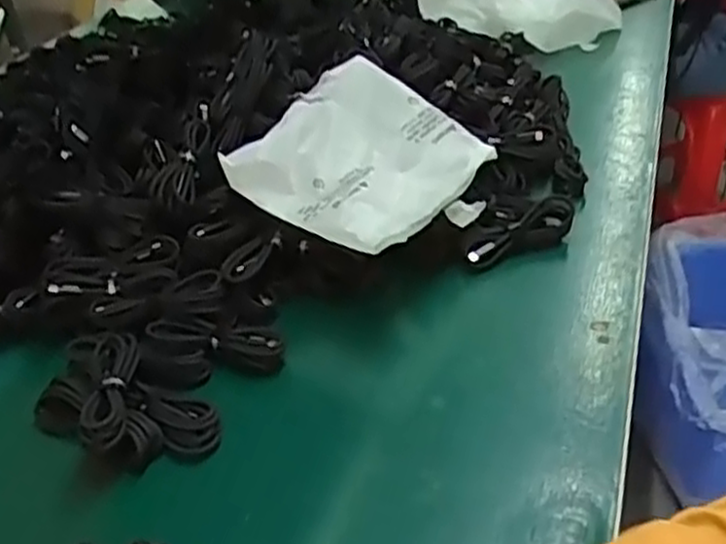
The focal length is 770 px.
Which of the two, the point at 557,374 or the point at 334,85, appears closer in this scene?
the point at 557,374

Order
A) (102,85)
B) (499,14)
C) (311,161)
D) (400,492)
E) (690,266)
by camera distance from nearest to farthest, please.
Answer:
(400,492), (311,161), (102,85), (499,14), (690,266)

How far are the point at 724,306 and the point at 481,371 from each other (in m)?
1.187

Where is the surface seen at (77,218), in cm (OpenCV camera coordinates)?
(-24.7, -4.7, 67.0)

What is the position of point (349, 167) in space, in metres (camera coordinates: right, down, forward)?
(-0.011, -0.087, 0.646)

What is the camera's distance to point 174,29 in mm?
862

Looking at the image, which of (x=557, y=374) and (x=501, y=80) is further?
(x=501, y=80)

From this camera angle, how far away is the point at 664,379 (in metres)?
1.392

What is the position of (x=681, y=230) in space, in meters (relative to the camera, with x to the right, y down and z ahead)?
(0.657, -0.085, 1.598)

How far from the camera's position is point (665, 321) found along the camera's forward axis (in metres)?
1.394

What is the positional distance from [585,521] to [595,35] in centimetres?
83.2

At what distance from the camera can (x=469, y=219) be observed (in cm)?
65.3

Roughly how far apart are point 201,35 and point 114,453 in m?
0.515

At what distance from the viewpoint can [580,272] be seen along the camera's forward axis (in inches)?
26.34

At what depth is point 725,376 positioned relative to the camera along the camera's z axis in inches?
61.12

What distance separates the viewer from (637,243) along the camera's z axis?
27.03 inches

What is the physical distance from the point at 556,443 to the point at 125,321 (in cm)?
34.5

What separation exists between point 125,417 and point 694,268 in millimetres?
1311

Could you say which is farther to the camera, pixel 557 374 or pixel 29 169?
pixel 29 169

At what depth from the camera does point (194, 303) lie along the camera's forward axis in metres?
0.615

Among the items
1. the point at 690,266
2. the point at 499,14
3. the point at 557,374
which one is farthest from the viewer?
the point at 690,266

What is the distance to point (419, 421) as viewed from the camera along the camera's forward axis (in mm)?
542

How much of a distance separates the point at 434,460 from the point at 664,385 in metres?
1.009
